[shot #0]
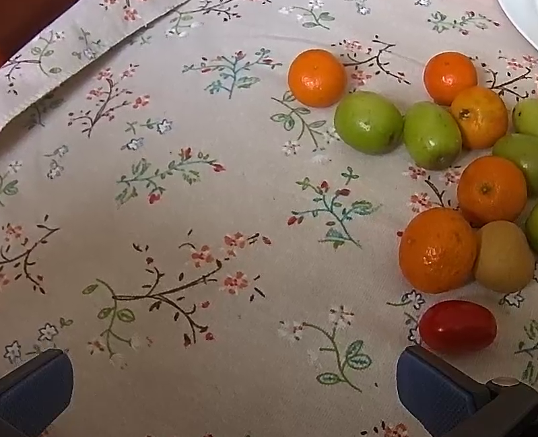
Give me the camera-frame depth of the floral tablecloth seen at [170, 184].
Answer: 9.5 inches
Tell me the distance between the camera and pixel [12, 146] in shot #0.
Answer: 10.9 inches
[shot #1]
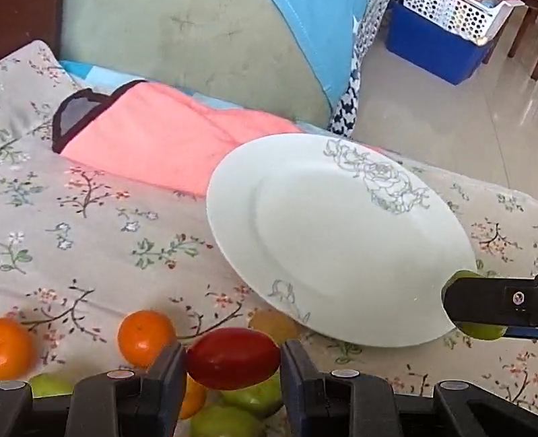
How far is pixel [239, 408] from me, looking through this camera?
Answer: 8.8 inches
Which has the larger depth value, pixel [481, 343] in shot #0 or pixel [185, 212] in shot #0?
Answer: pixel [185, 212] in shot #0
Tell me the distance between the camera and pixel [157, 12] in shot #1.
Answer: 18.8 inches
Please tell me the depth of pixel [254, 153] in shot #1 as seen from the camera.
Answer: 15.1 inches
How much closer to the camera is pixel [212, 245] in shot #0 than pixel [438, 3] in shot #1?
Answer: 54.6 inches
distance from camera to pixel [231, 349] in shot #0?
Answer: 7.6 inches
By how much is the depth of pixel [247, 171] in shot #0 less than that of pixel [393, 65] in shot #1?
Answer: 57.7 inches
